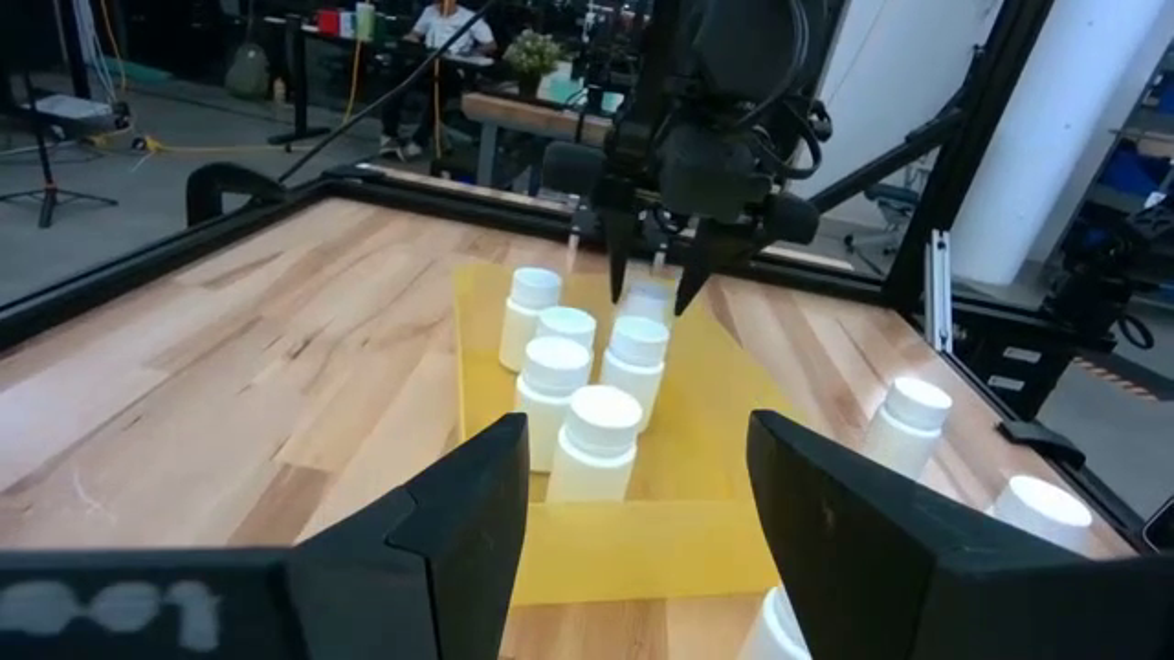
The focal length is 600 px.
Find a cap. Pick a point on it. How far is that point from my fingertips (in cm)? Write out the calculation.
Where the fingertips would meet: at (646, 440), depth ≈ 11.0 cm
Cap: at (536, 290), depth ≈ 41.3 cm
Ahead = object depth − fingertip depth = 41.3 − 11.0 = 30.3 cm
Right of the fingertips ≈ -4.8 cm
Down from the fingertips ≈ -5.1 cm
Straight-line distance = √(ahead² + right² + down²) = √(30.3² + (-4.8)² + (-5.1)²) = 31.1 cm
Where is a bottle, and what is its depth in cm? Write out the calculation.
Pixel: (597, 433)
Edge pixels: (557, 439), (635, 455)
Size in the image = √((635 − 557)² + (455 − 439)²) = 80 px
Physical size ≈ 3.8 cm
Distance from the camera = focal length × physical size ÷ size in the image = 600 × 3.8 ÷ 80 = 28.5 cm
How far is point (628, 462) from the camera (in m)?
0.284
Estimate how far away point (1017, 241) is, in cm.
361.5
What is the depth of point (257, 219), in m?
0.587
